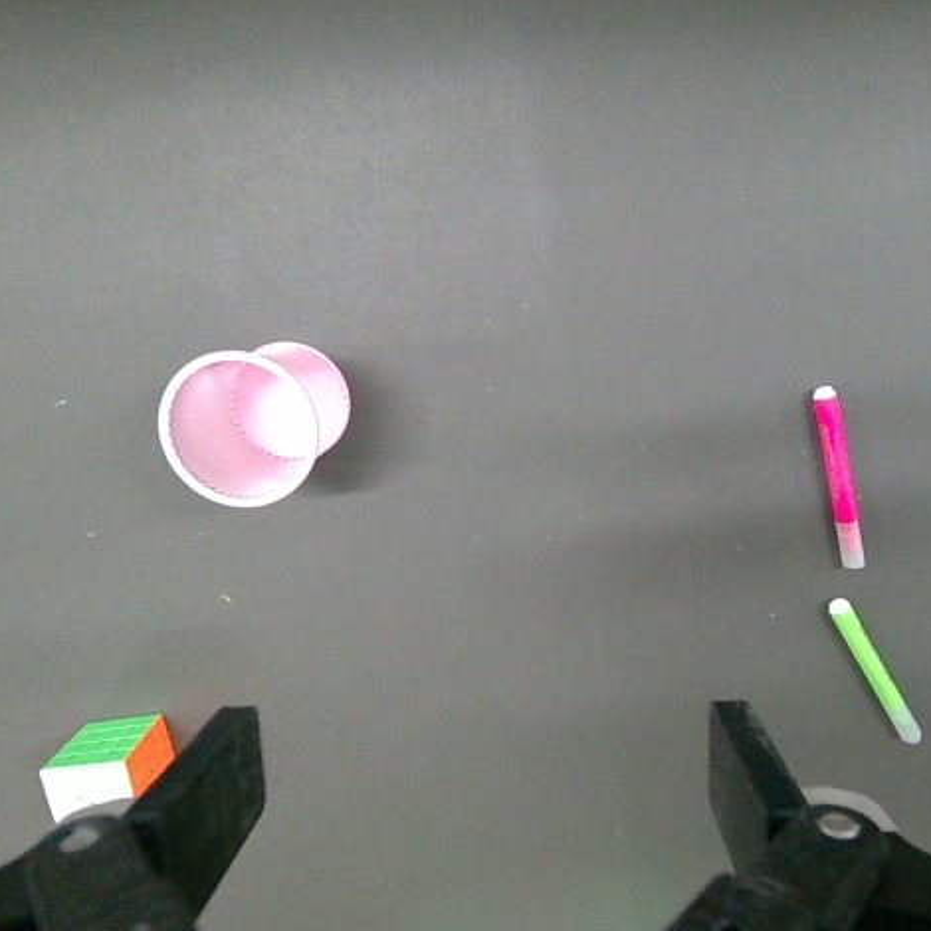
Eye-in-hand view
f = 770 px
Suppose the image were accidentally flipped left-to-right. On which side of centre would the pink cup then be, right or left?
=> Right
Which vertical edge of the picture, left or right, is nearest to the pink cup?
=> Left
